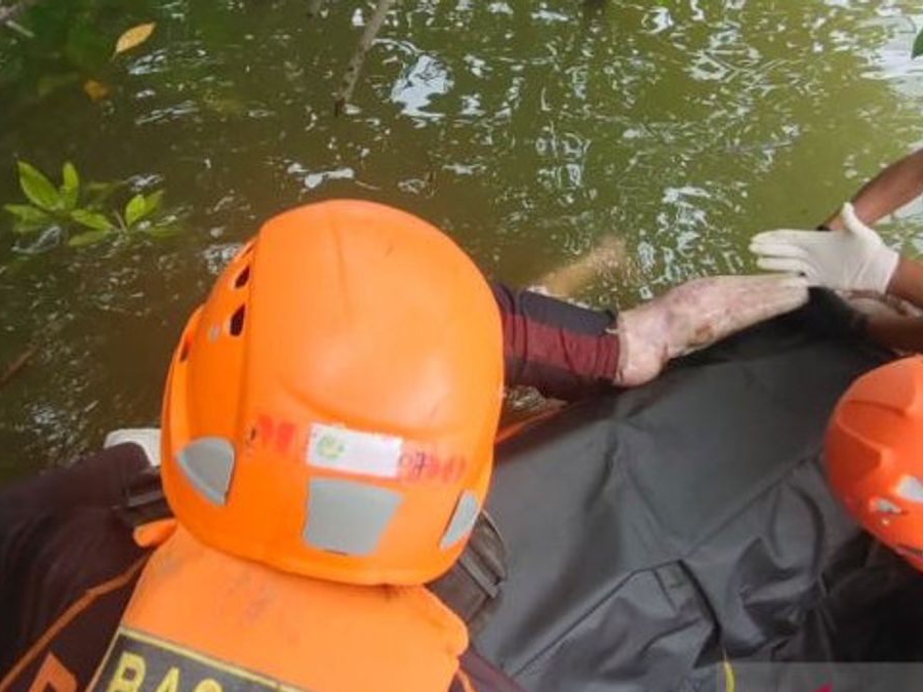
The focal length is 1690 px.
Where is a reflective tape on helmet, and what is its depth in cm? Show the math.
Pixel: (348, 515)
Opposite edges: (306, 519), (394, 512)
Span in the image = sqrt((394 - 306)^2 + (519 - 512)^2) = 88 px
Physical span ≈ 5.9 cm
Distance = focal length * physical span / span in the image = 1690 * 5.9 / 88 = 113.3 cm
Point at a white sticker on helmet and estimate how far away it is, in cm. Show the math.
Pixel: (354, 451)
Opposite edges: (308, 443), (398, 458)
Span in the image = sqrt((398 - 308)^2 + (458 - 443)^2) = 91 px
Physical span ≈ 6.0 cm
Distance = focal length * physical span / span in the image = 1690 * 6.0 / 91 = 111.4 cm
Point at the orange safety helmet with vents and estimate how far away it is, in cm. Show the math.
Pixel: (337, 397)
Opposite edges: (293, 570), (386, 208)
Span in the image = sqrt((386 - 293)^2 + (570 - 208)^2) = 374 px
Physical span ≈ 25.3 cm
Distance = focal length * physical span / span in the image = 1690 * 25.3 / 374 = 114.3 cm
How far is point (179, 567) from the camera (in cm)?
114.4
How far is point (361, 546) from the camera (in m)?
1.14
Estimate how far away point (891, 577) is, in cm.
158.8
